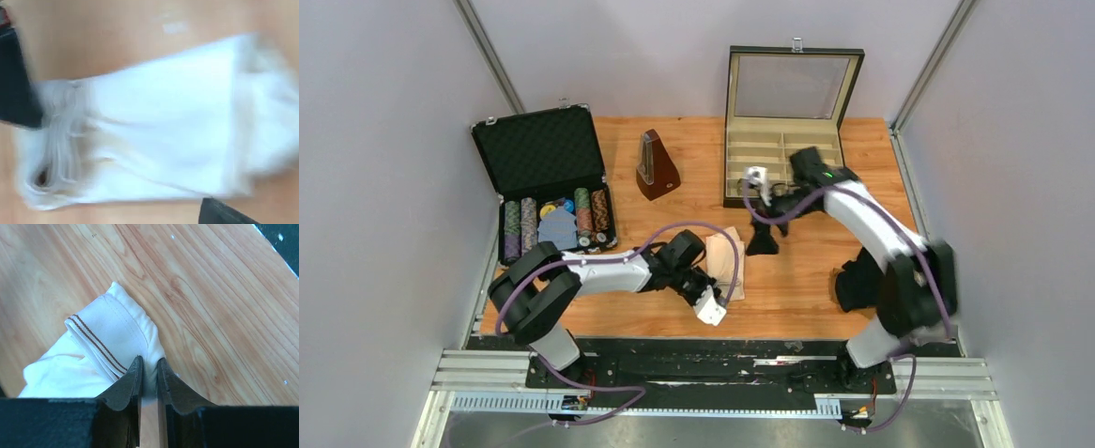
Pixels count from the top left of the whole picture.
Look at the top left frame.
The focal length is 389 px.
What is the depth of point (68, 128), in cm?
29.8
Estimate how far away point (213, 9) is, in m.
0.269
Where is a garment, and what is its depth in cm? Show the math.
Pixel: (172, 124)
Endpoints: (155, 60), (188, 198)
Size in pixels = √((188 − 155)² + (198 − 60)²) = 142 px
Real size ≈ 10.0 cm
Distance from the camera = focal length × real size ÷ size in pixels = 389 × 10.0 ÷ 142 = 27.4 cm
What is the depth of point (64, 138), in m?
0.297
